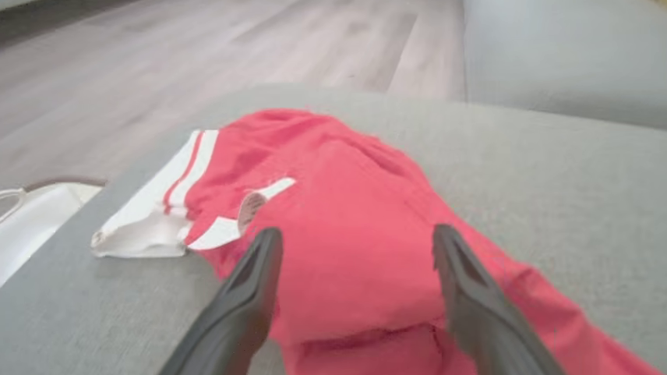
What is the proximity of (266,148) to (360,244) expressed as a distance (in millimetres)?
146

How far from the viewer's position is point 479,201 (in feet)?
0.845

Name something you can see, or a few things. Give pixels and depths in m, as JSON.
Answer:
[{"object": "garment", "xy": [354, 251], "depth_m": 0.137}]

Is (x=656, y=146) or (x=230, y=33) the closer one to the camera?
(x=656, y=146)

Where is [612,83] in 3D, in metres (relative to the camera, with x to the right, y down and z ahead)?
(0.425, -0.160, 0.555)

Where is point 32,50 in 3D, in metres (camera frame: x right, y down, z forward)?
(-1.181, -0.539, 1.540)

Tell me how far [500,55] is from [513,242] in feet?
2.157

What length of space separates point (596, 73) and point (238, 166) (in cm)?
59.1

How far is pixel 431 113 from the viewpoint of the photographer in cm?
38.1

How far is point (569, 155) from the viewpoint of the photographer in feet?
1.017

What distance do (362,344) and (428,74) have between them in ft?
4.758

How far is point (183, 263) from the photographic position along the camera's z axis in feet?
0.735

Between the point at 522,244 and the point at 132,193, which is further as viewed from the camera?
the point at 132,193

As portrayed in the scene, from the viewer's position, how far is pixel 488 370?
6.6cm

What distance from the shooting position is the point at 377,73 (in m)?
1.454

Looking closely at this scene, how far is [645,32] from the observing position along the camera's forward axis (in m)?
0.700

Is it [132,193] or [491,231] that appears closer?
[491,231]

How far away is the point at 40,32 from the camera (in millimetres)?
1719
